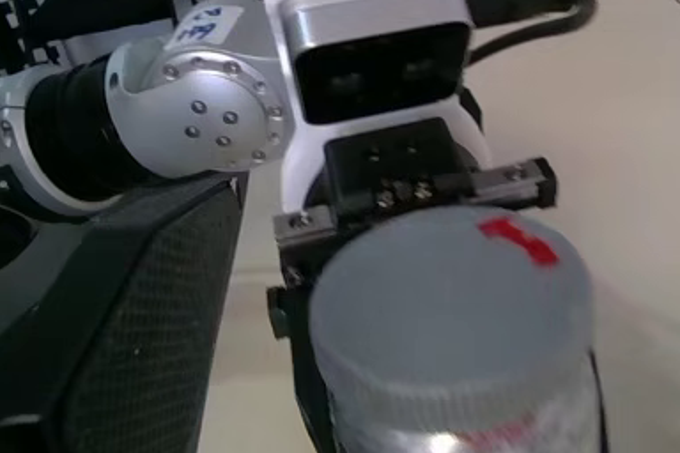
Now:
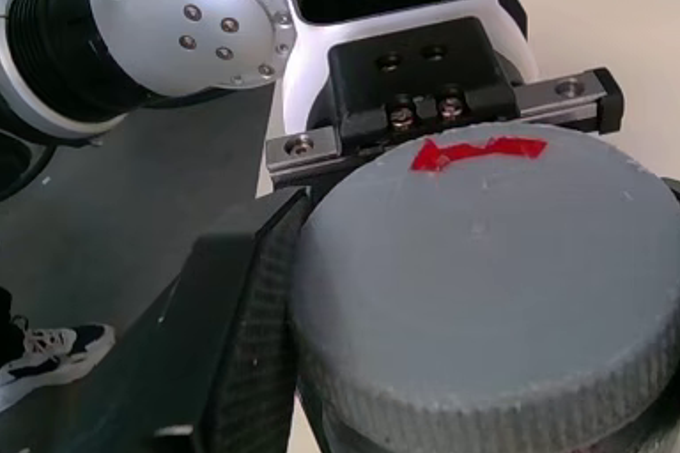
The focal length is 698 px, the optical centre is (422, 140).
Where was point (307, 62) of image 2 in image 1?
[304, 153]
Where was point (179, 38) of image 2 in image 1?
[185, 128]
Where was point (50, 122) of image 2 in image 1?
[58, 201]
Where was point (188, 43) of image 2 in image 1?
[193, 132]
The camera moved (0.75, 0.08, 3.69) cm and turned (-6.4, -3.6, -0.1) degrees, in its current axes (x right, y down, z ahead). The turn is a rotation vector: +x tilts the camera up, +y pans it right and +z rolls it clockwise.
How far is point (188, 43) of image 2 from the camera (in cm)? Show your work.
In image 1: (193, 132)
Lens distortion: small
Corrected for the turn = (193, 132) rotated by (6.4, 3.6, 0.1) degrees = (239, 54)
Parallax in x = 239 - 188 = 51 px
Pixels from centre = 239 - 422 = -183 px
Depth = (focal length * move right - pixels from centre * move ahead) / parallax = (698 * 0.75 - (-183) * 3.69) / 51 = (523.5 - (-675.27)) / 51 = 1198.77 / 51 = 23.5 cm
